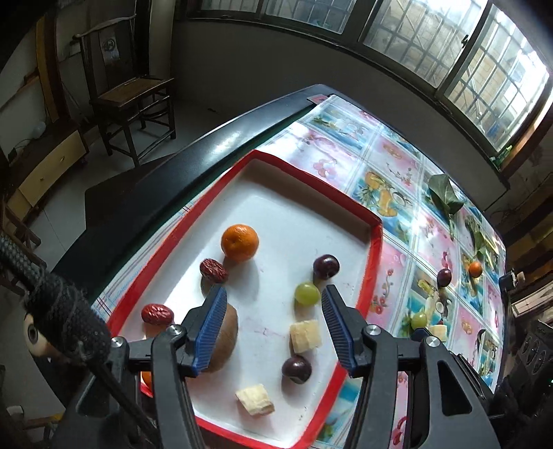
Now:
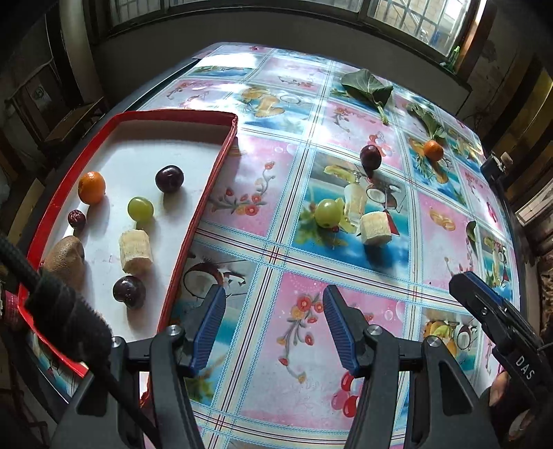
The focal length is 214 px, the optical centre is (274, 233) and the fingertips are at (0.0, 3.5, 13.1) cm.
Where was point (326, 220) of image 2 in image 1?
[418, 327]
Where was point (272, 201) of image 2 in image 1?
[390, 305]
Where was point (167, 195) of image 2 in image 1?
[319, 280]
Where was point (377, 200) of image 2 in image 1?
[439, 310]
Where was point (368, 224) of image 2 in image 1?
[437, 332]
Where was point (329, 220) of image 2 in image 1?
[420, 327]
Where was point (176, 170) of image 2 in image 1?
[336, 263]
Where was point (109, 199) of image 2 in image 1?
[256, 261]
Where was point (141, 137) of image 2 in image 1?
[277, 189]
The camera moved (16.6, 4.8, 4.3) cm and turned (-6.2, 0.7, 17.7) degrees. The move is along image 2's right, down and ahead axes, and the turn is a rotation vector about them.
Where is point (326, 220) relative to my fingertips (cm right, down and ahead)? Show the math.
In image 1: (418, 327)
Lens distortion: too large to triangulate
Depth by eye ≈ 18.0 cm
Right of the camera = (x − centre x) × depth / focal length = (326 − 274) × 18.0 / 214 = 4.4 cm
Down from the camera = (y − centre y) × depth / focal length = (220 − 233) × 18.0 / 214 = -1.1 cm
From the fingertips = (right, down, depth) − fingertips = (4.4, -1.1, 18.0) − (0.0, 3.5, 13.1) = (4.4, -4.6, 4.9) cm
Between the fingers? no
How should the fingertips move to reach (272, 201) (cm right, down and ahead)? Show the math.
In image 1: (390, 305)
Lens distortion: too large to triangulate
Depth by eye ≈ 20.0 cm
Right of the camera = (x − centre x) × depth / focal length = (272 − 274) × 20.0 / 214 = -0.2 cm
Down from the camera = (y − centre y) × depth / focal length = (201 − 233) × 20.0 / 214 = -3.0 cm
From the fingertips = (right, down, depth) − fingertips = (-0.2, -3.0, 20.0) − (0.0, 3.5, 13.1) = (-0.2, -6.5, 6.9) cm
Between the fingers? no
